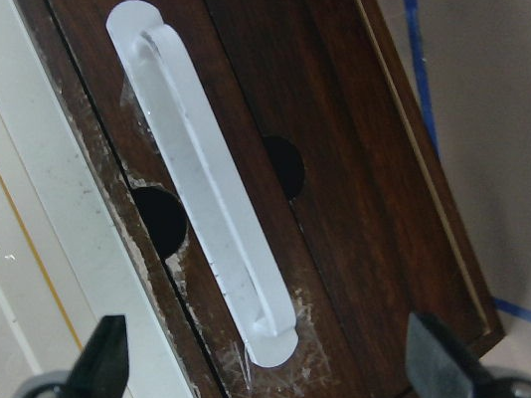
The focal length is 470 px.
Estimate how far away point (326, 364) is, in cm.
27.0
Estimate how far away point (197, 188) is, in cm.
24.0
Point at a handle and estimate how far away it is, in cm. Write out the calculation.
Location: (206, 233)
Endpoints: (129, 0), (284, 361)
Size in pixels = √((284 − 129)² + (361 − 0)²) = 393 px
True size ≈ 20.8 cm
Distance from the camera = focal length × true size ÷ size in pixels = 470 × 20.8 ÷ 393 = 24.9 cm
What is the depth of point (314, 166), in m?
0.275
